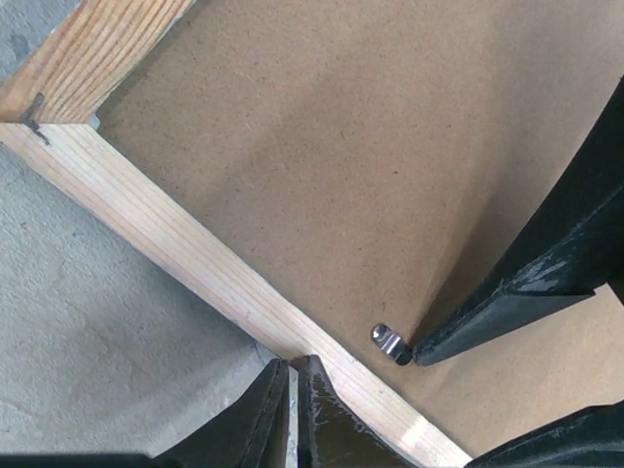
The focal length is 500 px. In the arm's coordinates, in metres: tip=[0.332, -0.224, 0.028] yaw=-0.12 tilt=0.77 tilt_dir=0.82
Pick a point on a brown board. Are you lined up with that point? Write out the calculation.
Brown board: pixel (359, 130)
Going straight down, the gripper lands at: (271, 348)
Offset right in the picture ≈ 0.028 m
Offset up in the picture ≈ 0.069 m
Picture right, in the arm's axes = (cos(yaw), sin(yaw)) = (cos(-0.12), sin(-0.12)) = (0.993, -0.120)
Picture up, in the arm's axes = (-sin(yaw), cos(yaw)) = (0.120, 0.993)
Move = offset right × picture right + offset up × picture up = 0.028 × (0.993, -0.120) + 0.069 × (0.120, 0.993) = (0.036, 0.065) m
Target = tip + move = (0.332, -0.224) + (0.036, 0.065) = (0.368, -0.159) m
Distance to move = √(0.036² + 0.065²) = 0.074 m
Lined up (within 0.02 m)? 0.074 ≥ 0.02, so no
